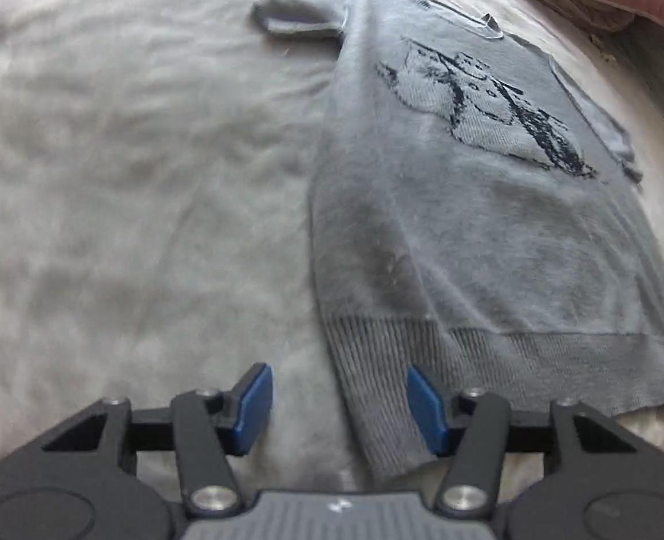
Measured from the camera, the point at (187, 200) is 19 cm away.
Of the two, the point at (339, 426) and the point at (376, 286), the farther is the point at (376, 286).
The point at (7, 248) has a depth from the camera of 14 cm.
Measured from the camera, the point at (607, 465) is 6 cm away.
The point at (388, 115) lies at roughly 28 cm from the camera.
